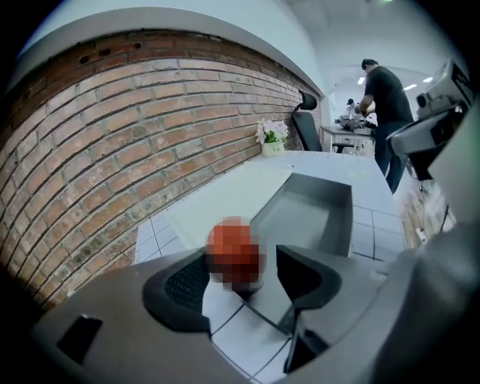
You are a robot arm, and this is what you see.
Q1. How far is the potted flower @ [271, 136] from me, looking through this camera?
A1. around 510 mm

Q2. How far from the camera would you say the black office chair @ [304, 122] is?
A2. around 866 mm

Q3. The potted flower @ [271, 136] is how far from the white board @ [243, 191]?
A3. around 437 mm

